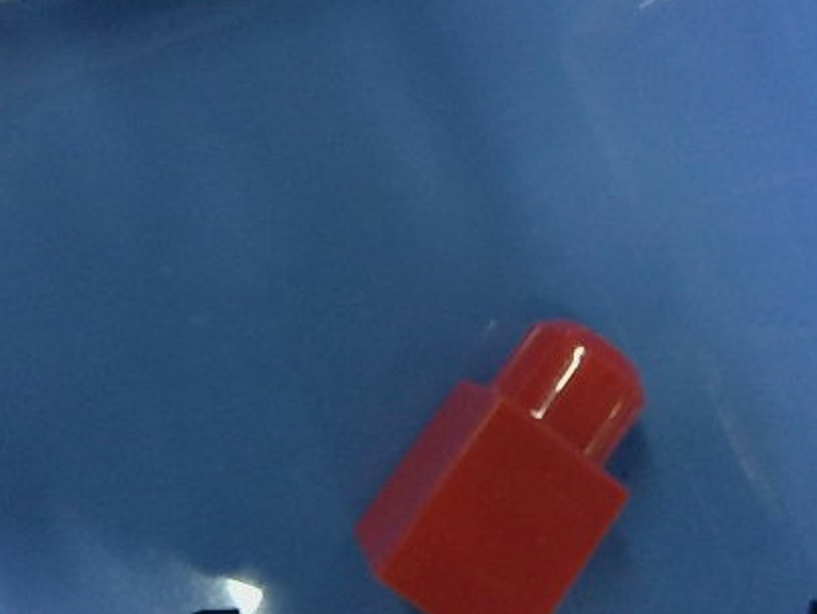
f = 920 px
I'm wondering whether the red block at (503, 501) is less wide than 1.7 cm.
No
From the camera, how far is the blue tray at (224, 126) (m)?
Close to 0.178 m.
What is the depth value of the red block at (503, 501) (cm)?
Approximately 16.1 cm.
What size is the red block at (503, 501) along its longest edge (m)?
About 0.058 m.
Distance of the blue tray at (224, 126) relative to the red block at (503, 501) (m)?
0.088 m or so.
